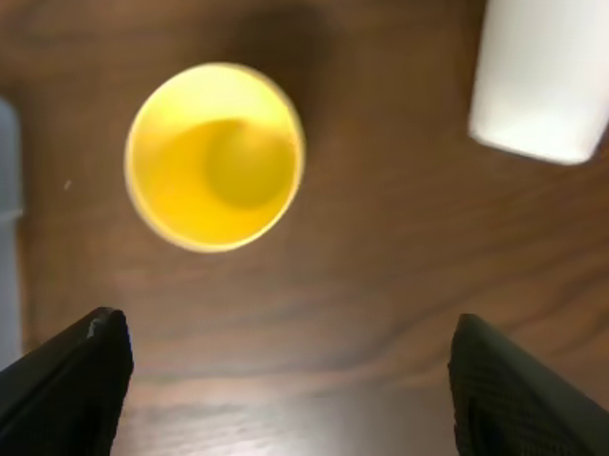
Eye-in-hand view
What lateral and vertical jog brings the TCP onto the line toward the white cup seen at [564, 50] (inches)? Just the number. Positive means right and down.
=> 4.9, -0.8
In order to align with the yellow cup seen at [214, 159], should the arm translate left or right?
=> left
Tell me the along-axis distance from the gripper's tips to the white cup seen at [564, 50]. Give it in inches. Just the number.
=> 6.3
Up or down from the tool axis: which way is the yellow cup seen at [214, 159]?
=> down
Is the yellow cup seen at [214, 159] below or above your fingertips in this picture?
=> above
